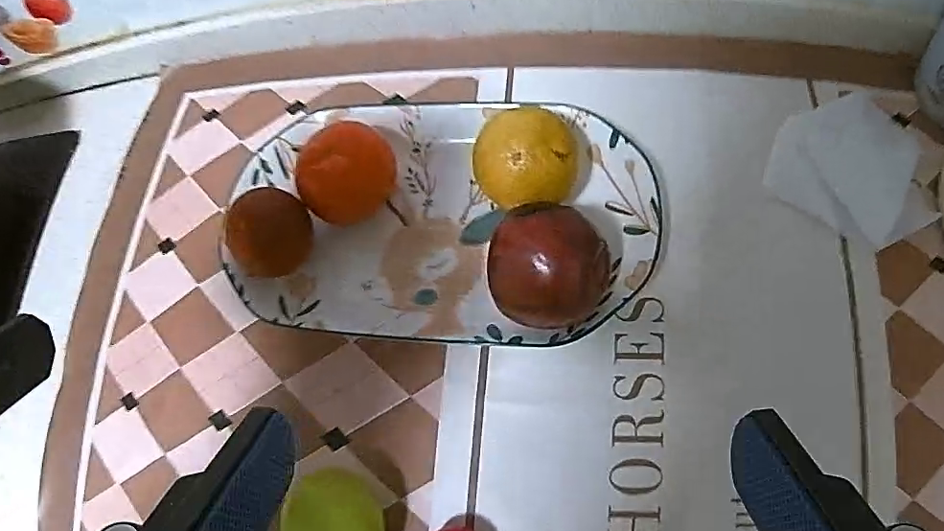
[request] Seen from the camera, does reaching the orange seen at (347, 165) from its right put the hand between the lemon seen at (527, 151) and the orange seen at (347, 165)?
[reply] yes
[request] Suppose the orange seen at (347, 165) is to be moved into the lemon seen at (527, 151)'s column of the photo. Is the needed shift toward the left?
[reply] no
